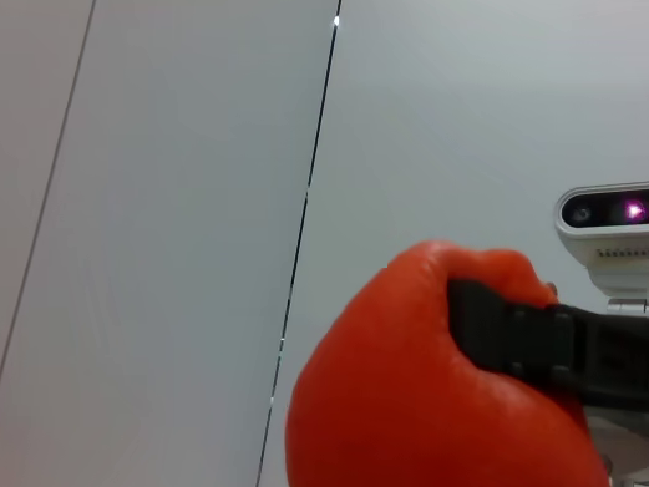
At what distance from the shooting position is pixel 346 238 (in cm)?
85.4

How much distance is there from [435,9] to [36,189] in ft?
1.841

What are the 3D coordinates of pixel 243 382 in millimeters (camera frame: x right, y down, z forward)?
(-83, 144, 777)

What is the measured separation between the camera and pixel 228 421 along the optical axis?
751mm

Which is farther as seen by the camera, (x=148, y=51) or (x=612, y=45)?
(x=612, y=45)

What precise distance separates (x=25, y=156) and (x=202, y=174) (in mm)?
211

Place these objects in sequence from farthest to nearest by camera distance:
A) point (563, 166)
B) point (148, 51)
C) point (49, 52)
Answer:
point (563, 166), point (148, 51), point (49, 52)

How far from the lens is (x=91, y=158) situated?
548 mm

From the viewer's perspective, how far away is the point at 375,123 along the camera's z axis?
0.881 metres

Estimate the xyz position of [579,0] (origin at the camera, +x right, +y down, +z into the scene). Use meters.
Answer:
(0.277, -0.264, 0.846)

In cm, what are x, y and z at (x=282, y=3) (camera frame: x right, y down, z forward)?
(-4.5, -25.5, 80.9)

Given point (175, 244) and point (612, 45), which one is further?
point (612, 45)

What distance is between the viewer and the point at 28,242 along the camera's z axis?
19.56 inches

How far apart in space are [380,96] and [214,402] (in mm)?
401

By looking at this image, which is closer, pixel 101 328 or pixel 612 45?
pixel 101 328

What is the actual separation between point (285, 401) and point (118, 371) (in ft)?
0.902

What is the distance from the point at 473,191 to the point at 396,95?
151 mm

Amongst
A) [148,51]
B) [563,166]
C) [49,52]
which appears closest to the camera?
[49,52]

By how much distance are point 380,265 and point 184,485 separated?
30.8 cm

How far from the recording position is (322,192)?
878 mm

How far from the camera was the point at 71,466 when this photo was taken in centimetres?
54.7

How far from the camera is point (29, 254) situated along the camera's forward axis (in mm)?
499

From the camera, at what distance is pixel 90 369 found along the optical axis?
22.05 inches
